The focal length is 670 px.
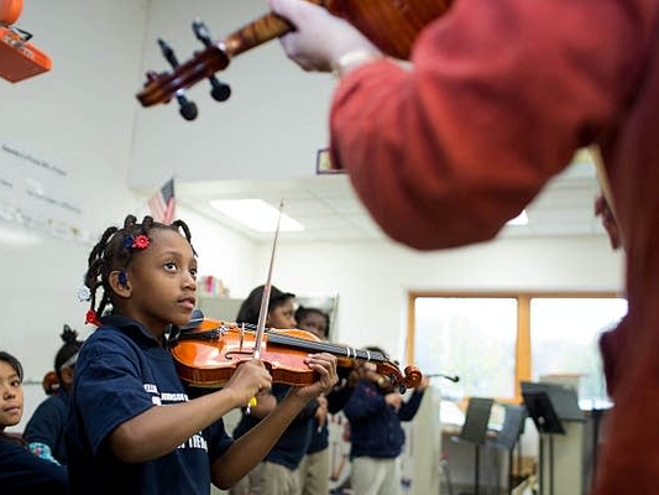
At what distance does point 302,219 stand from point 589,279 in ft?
10.1

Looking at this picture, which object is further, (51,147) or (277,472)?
(51,147)

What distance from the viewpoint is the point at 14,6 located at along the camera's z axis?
199 centimetres

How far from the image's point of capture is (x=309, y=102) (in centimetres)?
515

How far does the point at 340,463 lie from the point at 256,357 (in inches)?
209

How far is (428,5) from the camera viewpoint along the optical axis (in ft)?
2.29

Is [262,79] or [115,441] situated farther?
[262,79]

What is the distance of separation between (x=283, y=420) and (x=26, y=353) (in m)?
3.32

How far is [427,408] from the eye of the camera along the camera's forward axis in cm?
548

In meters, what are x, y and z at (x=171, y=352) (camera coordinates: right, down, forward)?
(-0.41, 0.27, 1.73)

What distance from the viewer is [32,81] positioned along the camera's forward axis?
451 cm

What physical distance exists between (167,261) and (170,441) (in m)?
0.54

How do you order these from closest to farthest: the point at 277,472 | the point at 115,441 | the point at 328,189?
the point at 115,441 → the point at 277,472 → the point at 328,189

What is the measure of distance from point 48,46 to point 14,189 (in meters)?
1.05

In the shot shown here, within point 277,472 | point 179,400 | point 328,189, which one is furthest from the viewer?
point 328,189

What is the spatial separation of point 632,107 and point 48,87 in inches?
187

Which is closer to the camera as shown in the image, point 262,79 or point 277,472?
point 277,472

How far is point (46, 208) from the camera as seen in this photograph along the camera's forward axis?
4.57 m

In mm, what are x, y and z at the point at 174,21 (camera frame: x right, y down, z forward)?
(-1290, -1884, 5644)

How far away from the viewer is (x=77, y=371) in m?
1.34

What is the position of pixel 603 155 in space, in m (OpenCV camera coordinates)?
(0.23, -0.08, 0.56)

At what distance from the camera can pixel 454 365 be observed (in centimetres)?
779

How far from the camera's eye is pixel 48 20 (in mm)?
4610
